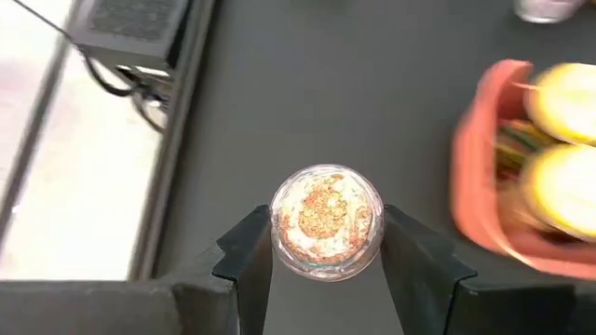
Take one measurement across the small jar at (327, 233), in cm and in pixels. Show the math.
Real size ≈ 3.6 cm
Opposite edges: (327, 165), (327, 281)
Size in the image = 281 − 165 = 116 px
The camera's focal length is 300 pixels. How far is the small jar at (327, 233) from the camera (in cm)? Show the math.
Distance from the camera = focal length × real size / size in the image = 300 × 3.6 / 116 = 9.3 cm
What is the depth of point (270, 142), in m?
0.301
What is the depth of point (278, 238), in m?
0.096
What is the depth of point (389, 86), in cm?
30.4
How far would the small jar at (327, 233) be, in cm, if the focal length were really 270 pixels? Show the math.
Distance from the camera = focal length × real size / size in the image = 270 × 3.6 / 116 = 8.4 cm
